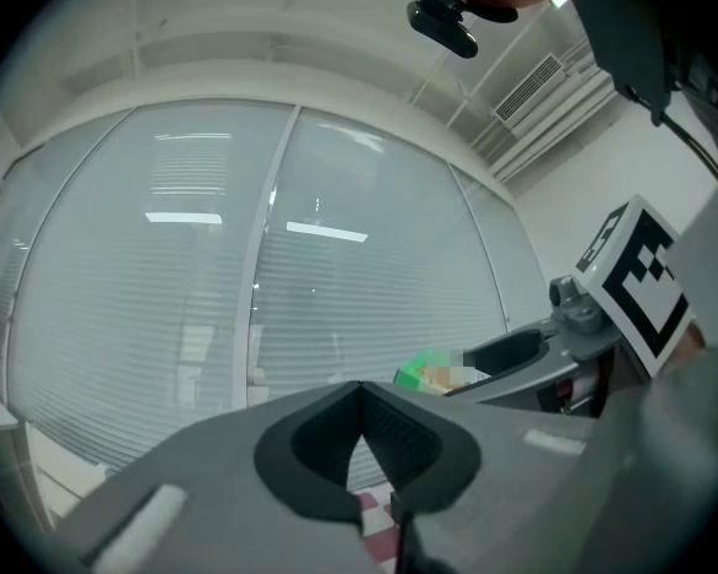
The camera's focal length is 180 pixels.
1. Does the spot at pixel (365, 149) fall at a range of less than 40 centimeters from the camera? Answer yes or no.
No
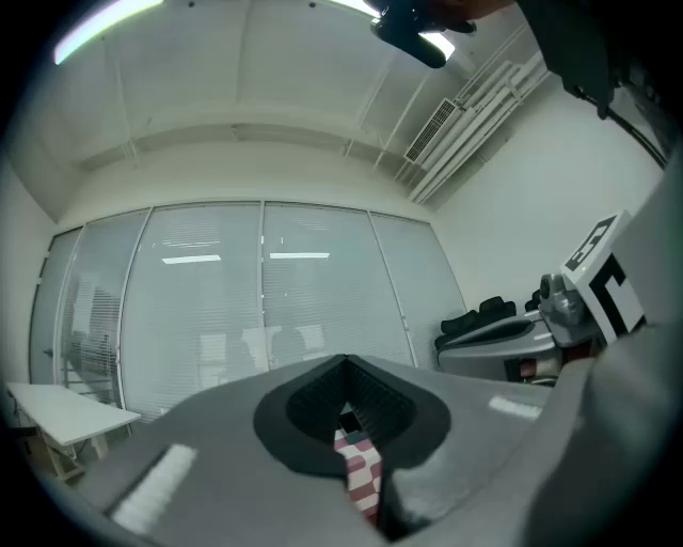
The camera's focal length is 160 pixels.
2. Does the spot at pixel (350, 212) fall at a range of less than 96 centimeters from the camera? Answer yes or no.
No
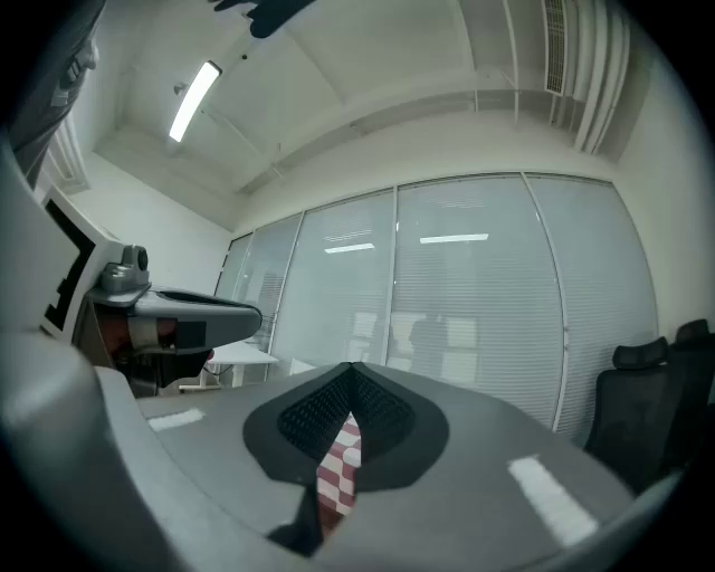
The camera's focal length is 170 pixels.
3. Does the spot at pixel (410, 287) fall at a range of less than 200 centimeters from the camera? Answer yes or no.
Yes
